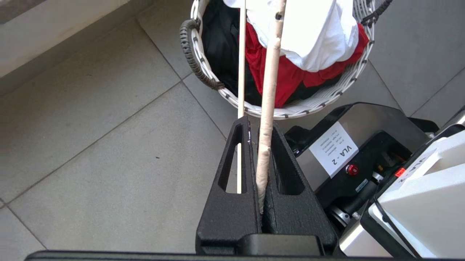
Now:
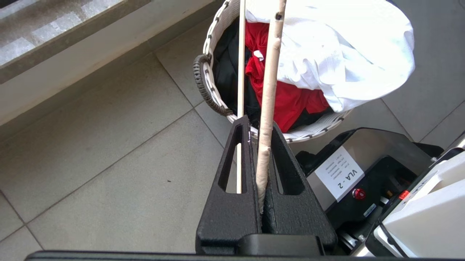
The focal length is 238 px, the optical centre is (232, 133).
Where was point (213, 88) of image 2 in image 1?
[202, 59]
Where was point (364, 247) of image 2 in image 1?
[358, 225]
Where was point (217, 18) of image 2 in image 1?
out of view
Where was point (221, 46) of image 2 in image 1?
[211, 11]
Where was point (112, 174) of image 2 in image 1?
[96, 151]
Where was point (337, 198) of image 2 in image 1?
[330, 175]
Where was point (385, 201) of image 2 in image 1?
[376, 176]
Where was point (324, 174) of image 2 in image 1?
[319, 151]
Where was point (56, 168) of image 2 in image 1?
[35, 145]
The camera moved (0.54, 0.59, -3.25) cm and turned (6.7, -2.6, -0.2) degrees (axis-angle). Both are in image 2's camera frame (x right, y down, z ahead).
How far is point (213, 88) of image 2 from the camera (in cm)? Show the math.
In image 1: (202, 59)
Lens distortion: small
With the camera's turn undone = (202, 59) rotated by (-6.7, 2.6, 0.2) degrees = (214, 89)
Disparity in x = 214 − 213 = 1 px, too small to triangulate
Depth by eye ≈ 47.4 cm
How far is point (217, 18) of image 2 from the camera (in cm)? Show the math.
In image 1: out of view, so can't triangulate
Depth by eye ≈ 48.5 cm
